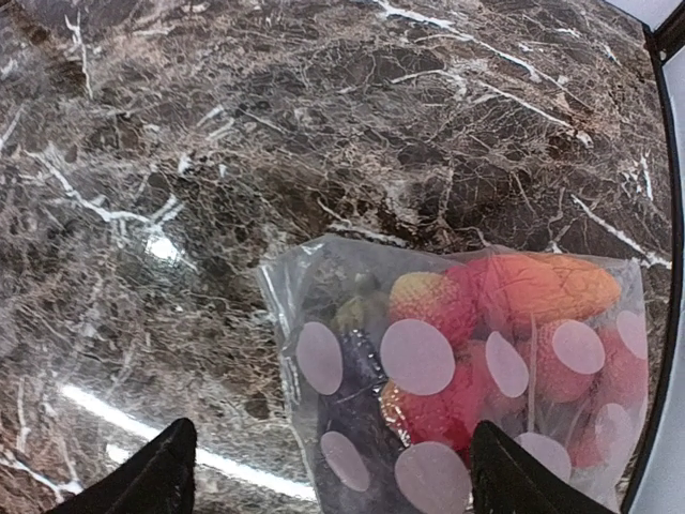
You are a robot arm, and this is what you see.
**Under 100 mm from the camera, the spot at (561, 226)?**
No

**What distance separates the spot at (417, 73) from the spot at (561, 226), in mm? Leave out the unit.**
151

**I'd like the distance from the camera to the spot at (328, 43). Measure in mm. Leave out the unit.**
251

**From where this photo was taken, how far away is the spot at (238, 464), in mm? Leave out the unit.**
201

